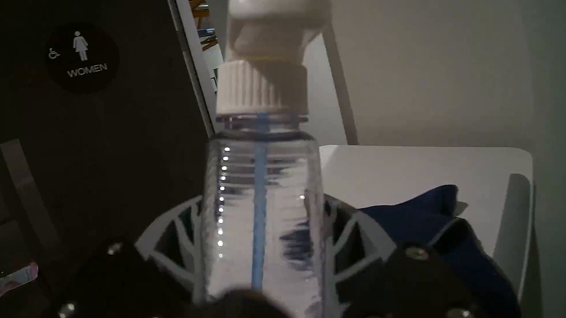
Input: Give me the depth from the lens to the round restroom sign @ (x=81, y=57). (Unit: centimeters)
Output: approximately 108.0 cm
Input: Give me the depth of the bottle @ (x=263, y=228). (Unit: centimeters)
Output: approximately 8.8 cm
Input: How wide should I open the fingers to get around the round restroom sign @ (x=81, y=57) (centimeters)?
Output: approximately 29.4 cm
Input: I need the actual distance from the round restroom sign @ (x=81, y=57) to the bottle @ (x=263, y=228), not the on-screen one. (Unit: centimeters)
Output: approximately 128.6 cm
